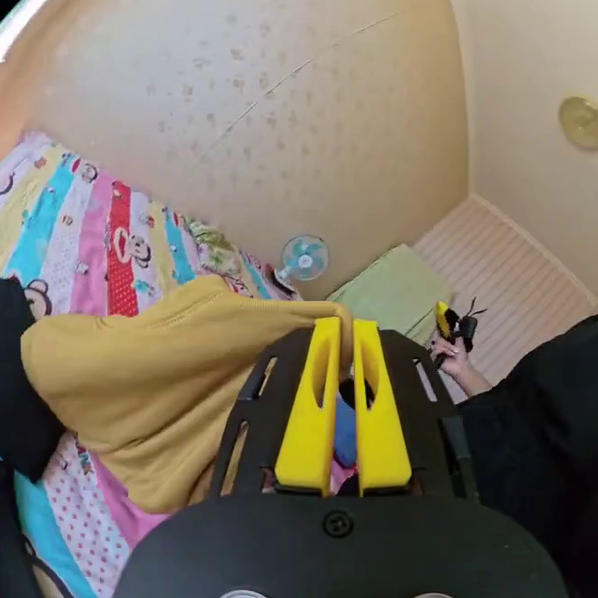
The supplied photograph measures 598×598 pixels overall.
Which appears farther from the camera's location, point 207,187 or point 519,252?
point 519,252

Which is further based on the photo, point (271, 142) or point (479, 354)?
point (479, 354)

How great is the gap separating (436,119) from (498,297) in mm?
1878

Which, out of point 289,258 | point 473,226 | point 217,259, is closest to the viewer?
point 217,259

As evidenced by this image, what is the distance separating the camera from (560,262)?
188.6 cm

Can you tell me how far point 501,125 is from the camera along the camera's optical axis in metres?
1.413

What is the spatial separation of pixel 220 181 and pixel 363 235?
1.377 metres

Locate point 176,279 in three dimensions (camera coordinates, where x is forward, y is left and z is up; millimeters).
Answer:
(960, 481, 83)

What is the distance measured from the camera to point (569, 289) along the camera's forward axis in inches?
70.37

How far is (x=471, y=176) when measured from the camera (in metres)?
2.300

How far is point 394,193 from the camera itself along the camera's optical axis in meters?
2.037

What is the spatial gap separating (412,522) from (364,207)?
2200 mm

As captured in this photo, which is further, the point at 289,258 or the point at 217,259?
the point at 289,258

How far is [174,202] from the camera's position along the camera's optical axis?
1291 millimetres

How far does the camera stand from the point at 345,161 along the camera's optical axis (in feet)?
5.282

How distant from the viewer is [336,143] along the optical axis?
148.3cm

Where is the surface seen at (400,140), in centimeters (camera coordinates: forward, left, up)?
(163.7, -70.7, 122.6)

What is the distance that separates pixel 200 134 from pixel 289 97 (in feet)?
1.617

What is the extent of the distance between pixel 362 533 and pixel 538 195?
2893 millimetres

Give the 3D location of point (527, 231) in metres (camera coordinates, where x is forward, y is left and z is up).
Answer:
(2.109, -2.551, 0.859)

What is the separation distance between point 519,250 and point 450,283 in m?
0.986

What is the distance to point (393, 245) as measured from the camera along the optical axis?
258.9 centimetres

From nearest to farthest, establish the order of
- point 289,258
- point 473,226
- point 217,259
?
point 217,259 → point 289,258 → point 473,226
